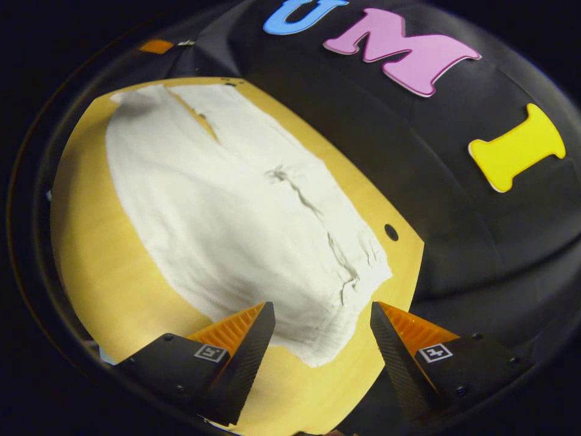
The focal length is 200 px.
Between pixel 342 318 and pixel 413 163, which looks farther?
pixel 413 163

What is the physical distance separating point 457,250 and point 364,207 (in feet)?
1.158

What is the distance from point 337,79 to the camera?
0.390 meters

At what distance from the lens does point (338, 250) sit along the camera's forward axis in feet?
0.942

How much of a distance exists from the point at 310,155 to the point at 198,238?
347mm

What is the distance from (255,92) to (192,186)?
0.559 metres

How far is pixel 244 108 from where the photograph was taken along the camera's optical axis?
45.7cm

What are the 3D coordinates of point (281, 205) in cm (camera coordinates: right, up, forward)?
(-1.5, 2.2, 30.1)

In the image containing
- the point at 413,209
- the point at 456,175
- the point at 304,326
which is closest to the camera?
the point at 304,326

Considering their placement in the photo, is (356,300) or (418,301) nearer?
(356,300)

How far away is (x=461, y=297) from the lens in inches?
13.04

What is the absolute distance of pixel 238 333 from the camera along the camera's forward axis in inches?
3.71

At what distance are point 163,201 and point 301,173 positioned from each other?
0.266 m

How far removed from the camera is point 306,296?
224 mm

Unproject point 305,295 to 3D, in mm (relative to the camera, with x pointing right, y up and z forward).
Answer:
(16, -109, 224)

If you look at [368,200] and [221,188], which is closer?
[221,188]

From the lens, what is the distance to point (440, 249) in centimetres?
46.5

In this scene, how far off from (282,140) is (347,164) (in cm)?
21.1

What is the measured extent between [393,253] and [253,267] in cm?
32.8

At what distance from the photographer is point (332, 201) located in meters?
0.375

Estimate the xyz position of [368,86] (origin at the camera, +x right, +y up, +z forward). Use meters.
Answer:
(0.175, 0.380, 0.349)

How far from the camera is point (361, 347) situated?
0.683 feet

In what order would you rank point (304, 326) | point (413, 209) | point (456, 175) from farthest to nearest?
point (413, 209) → point (456, 175) → point (304, 326)
